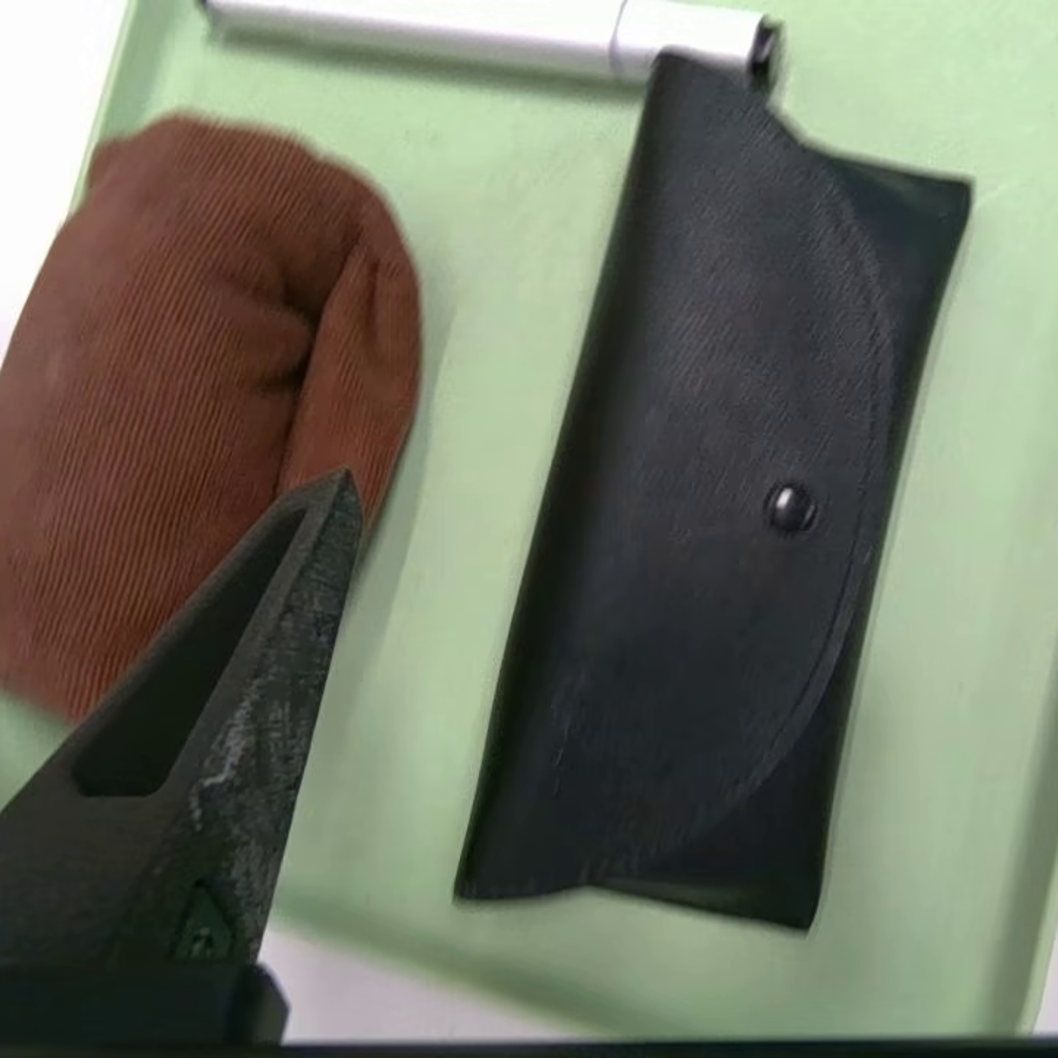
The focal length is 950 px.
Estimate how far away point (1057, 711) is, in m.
0.19
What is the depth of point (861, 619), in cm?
18.9
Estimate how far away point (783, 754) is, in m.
0.18
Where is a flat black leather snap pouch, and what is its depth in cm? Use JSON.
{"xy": [719, 542], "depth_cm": 17.8}
